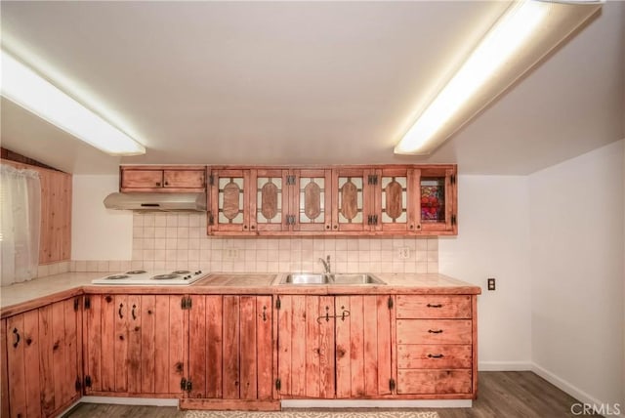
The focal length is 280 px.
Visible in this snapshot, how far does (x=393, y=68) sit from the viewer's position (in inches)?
51.0

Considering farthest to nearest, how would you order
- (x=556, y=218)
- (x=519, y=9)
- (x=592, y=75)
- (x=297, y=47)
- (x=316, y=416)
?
(x=556, y=218) → (x=316, y=416) → (x=592, y=75) → (x=297, y=47) → (x=519, y=9)

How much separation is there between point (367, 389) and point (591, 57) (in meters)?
2.54

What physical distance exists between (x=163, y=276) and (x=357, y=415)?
2062 millimetres

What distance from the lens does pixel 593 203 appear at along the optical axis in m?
2.28

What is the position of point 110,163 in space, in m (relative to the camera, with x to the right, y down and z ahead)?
(-1.97, -0.44, 2.75)

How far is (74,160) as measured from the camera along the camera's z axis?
8.74 feet

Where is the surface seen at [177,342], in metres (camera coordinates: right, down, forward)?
(-1.14, 1.12, 2.37)

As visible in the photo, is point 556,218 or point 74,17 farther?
point 556,218

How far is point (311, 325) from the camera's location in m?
2.37

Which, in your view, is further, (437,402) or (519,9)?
(437,402)

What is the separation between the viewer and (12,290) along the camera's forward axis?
2.21m

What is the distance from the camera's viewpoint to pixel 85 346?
237 centimetres

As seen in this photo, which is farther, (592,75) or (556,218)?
(556,218)

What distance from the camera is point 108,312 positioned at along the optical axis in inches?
94.2

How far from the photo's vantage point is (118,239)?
3.10 m

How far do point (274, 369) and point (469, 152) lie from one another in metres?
2.48

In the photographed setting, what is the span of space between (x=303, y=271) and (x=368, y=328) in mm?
958

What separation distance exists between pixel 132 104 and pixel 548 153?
3.16 metres

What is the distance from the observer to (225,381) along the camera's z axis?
232cm

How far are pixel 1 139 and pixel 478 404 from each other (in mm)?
4408

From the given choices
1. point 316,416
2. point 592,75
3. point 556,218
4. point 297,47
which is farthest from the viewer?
point 556,218

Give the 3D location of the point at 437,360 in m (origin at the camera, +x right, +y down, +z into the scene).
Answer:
(1.03, 1.26, 2.33)
